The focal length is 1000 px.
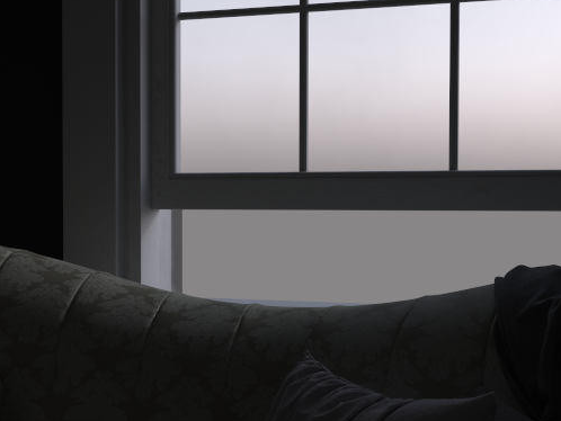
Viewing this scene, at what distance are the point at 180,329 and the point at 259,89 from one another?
846 mm

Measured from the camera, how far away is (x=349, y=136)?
2715mm

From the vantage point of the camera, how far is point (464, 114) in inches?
102

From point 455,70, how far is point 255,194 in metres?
0.65

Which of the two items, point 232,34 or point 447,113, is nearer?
point 447,113

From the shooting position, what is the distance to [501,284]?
2.00m

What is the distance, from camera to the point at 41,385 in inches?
90.1

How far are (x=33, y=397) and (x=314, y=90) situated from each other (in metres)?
1.09

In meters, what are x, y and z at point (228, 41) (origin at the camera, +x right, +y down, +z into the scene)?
(-0.14, -0.48, 2.87)

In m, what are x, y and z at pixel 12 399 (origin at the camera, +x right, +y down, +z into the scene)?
(-0.59, 0.42, 2.30)

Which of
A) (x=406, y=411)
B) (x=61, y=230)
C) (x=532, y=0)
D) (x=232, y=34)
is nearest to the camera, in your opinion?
(x=406, y=411)

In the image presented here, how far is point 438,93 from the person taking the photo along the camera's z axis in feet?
8.55

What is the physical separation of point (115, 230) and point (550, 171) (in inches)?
48.4

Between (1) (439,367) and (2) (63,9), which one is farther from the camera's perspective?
(2) (63,9)

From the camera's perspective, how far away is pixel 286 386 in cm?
193

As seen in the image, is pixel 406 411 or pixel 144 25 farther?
pixel 144 25

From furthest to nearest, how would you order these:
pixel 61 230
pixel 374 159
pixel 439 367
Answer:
pixel 61 230 > pixel 374 159 > pixel 439 367

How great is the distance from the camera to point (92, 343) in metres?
2.28

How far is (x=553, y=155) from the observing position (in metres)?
2.48

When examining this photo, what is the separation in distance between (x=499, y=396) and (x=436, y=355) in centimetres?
16

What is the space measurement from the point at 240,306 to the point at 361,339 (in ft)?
1.18

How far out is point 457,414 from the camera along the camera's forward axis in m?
1.56

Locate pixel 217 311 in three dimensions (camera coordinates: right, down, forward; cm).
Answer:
(-14, 23, 230)
